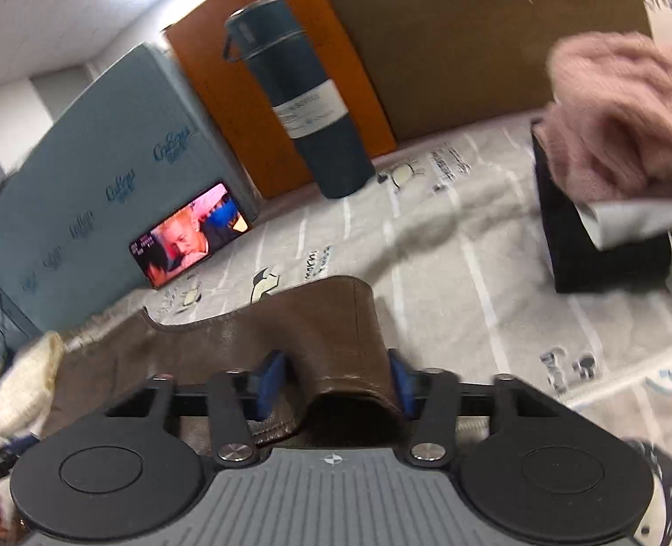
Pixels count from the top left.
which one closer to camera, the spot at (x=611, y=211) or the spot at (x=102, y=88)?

the spot at (x=611, y=211)

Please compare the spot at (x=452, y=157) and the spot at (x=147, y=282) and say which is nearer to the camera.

the spot at (x=452, y=157)

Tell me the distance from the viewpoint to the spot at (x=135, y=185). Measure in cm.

34.2cm

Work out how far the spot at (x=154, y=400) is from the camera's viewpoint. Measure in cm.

7.2cm

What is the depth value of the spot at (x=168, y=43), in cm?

29.4cm

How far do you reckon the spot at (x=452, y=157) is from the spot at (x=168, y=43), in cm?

36.3cm

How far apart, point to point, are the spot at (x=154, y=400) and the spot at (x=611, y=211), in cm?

19.7cm

